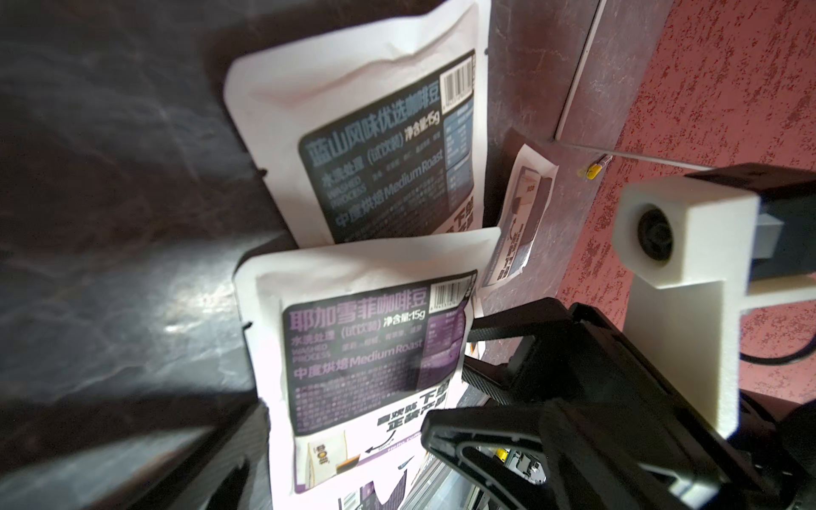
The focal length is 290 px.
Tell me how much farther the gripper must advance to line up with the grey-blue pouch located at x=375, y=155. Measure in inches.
1 in along the approach axis.
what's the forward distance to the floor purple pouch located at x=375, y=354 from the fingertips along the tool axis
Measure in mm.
Roughly 17 mm.
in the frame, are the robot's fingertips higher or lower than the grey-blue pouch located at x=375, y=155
The robot's fingertips are lower in the frame.
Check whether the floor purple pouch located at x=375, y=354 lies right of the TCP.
No.
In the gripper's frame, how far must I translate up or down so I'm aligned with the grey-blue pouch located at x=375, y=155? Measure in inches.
Move the gripper 3 in up.
